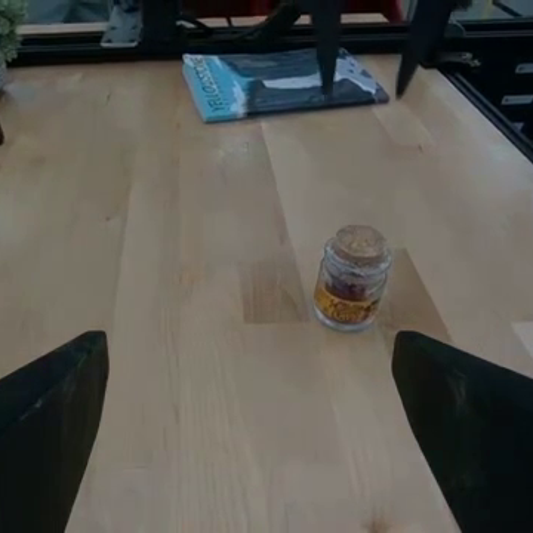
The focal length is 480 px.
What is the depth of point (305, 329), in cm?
30.2
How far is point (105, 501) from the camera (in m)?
0.23
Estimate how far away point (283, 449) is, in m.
0.24
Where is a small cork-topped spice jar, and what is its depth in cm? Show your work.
Pixel: (356, 264)
Opposite edges: (340, 329), (365, 225)
Apparent size = sqrt((365 - 340)**2 + (329 - 225)**2) = 107 px
Actual size ~ 6.5 cm
Depth = focal length * actual size / apparent size = 480 * 6.5 / 107 = 29.2 cm
